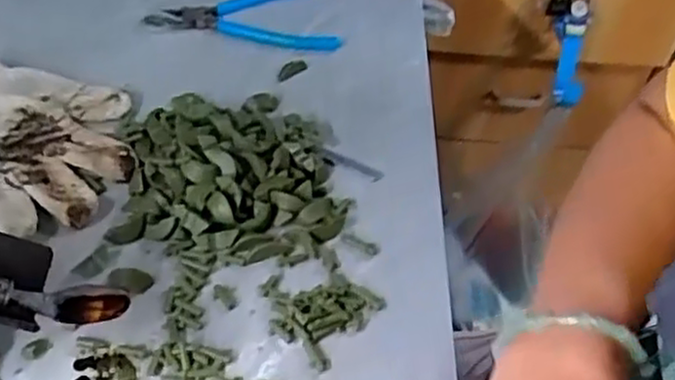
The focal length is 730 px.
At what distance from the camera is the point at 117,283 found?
1.372 ft

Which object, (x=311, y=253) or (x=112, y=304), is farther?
(x=311, y=253)

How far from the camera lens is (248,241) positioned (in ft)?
1.49

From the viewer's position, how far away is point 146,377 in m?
0.38

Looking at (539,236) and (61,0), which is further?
(539,236)

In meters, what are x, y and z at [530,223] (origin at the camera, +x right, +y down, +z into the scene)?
(0.265, 0.049, 1.066)

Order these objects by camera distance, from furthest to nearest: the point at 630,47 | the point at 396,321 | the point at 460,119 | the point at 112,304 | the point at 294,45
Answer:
the point at 460,119 > the point at 630,47 > the point at 294,45 > the point at 396,321 > the point at 112,304

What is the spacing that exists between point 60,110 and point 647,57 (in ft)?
2.35

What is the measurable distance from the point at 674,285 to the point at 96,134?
0.38 m

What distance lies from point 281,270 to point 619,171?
192 mm

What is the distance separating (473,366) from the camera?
56.4 centimetres

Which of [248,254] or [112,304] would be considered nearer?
[112,304]

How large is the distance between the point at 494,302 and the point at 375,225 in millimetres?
683

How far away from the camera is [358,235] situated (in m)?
0.47

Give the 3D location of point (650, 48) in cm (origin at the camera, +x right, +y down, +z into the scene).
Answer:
(36.6, -16.5, 94.4)

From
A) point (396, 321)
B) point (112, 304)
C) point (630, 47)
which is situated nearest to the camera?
point (112, 304)

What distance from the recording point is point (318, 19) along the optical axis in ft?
2.11

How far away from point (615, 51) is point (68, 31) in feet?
2.10

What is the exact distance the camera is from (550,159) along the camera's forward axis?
1.03 meters

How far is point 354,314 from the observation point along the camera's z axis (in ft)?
1.40

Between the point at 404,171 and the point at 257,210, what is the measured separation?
0.12 m

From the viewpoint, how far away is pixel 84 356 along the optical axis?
389 mm

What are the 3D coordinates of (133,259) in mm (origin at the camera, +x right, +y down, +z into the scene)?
(-127, 43, 444)
